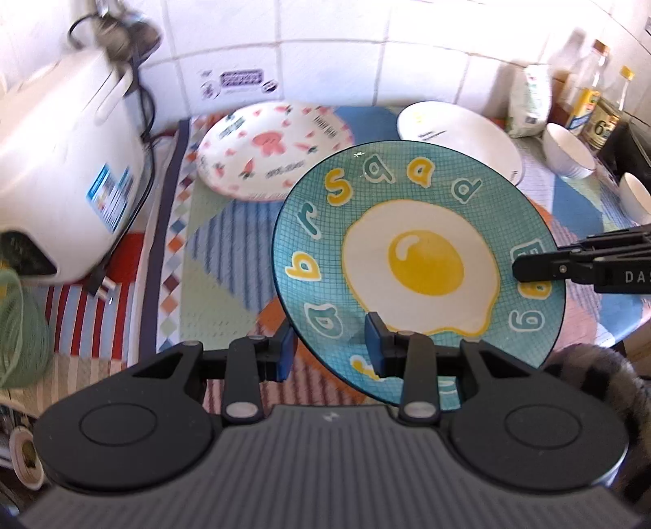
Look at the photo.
What distance separates the point at (481, 326) from the camera?
165 mm
Depth of the point at (434, 244) from the viewer?
195 mm
What's the depth of the point at (265, 129) in this frame?
418 mm
how far apart the point at (481, 326) and the point at (538, 97)
489 mm
